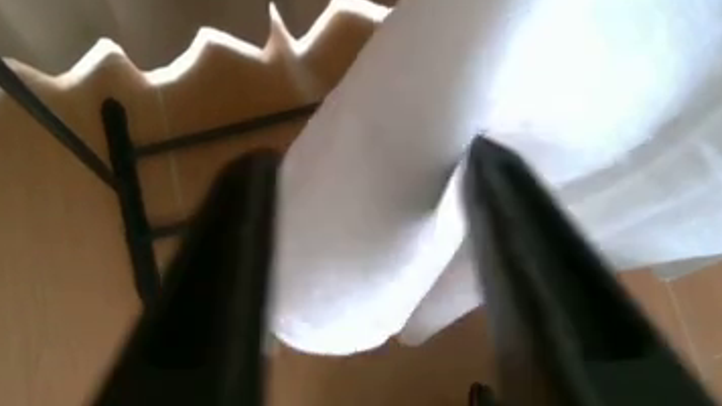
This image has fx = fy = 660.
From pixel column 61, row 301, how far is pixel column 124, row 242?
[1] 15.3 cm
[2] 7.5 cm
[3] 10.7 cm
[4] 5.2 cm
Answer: [1] 15.3 cm
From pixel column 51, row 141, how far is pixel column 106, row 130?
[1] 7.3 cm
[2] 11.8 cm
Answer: [2] 11.8 cm
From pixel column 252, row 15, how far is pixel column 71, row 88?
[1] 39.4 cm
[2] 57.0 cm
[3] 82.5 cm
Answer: [1] 39.4 cm
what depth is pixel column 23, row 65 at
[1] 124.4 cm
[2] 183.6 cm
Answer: [1] 124.4 cm
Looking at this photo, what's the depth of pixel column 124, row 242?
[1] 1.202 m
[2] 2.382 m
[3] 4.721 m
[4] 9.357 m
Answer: [1] 1.202 m
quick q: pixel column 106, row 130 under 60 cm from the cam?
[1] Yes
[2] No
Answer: [2] No
